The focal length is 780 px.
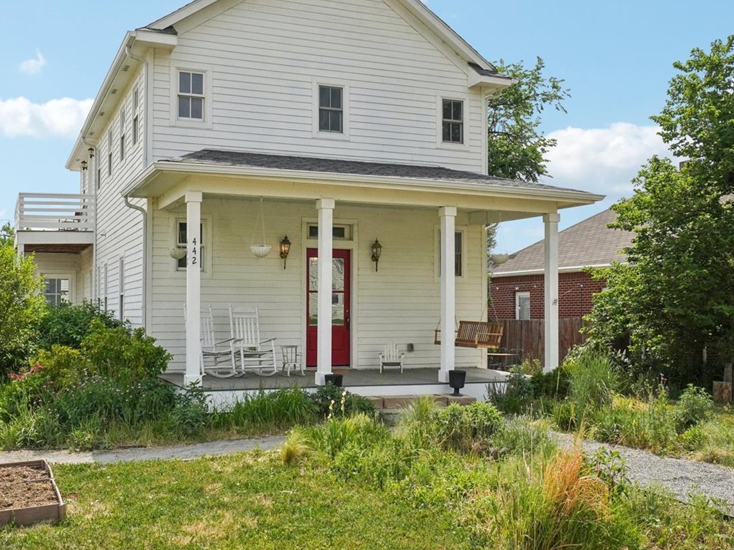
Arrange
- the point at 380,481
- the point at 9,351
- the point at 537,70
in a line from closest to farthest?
1. the point at 380,481
2. the point at 9,351
3. the point at 537,70

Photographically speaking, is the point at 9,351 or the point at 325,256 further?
the point at 9,351

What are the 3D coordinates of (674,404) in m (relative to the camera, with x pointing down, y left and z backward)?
(2.11, -5.03, -13.05)

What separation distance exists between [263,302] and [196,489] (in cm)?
669

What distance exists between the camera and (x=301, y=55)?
13991 millimetres

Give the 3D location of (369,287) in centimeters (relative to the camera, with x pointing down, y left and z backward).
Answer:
(22, -3, -1407)

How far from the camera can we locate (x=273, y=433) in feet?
32.3

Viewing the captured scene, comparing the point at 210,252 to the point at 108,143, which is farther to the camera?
the point at 108,143

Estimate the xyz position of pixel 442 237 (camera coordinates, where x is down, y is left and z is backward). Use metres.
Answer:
(-0.59, -1.18, -12.31)

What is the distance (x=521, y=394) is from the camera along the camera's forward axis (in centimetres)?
1191

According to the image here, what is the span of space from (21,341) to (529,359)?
10.8m

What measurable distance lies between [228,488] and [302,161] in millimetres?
7332

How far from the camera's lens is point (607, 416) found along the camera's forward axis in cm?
968

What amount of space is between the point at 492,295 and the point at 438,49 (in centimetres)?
1297

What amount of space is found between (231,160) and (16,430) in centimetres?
487

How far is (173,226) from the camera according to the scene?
12.8 metres

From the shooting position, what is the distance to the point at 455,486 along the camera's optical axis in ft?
21.1

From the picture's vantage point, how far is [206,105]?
13.2 m

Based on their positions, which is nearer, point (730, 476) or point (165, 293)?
point (730, 476)

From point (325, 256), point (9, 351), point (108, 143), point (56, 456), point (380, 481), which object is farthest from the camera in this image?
point (108, 143)

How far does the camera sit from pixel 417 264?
14.5 meters

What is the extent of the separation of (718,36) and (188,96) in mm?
9903

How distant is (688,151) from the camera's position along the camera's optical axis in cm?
1506
